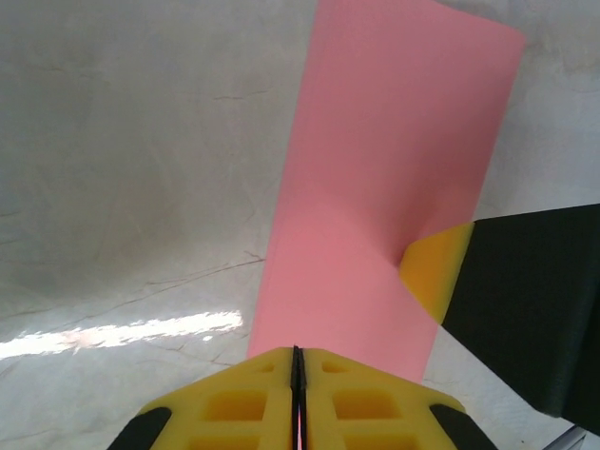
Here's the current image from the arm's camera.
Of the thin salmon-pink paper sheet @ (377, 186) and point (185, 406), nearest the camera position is point (185, 406).
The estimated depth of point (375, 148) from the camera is 0.145m.
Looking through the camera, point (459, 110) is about 0.167m away.
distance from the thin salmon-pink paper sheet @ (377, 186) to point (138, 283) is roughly 0.095m
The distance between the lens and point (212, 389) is 0.070m.
